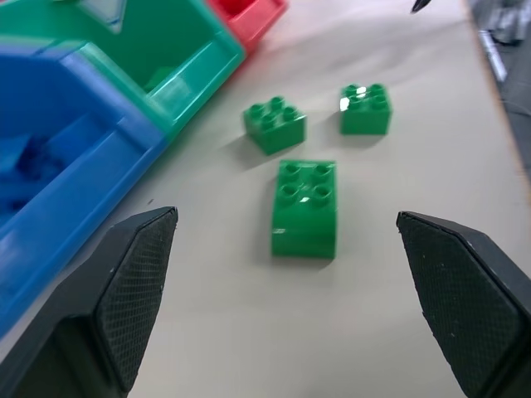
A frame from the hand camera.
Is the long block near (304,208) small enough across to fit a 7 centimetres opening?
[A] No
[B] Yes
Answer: [B]
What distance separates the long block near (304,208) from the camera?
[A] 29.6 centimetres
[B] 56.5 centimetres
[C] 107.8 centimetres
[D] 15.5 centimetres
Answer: [D]
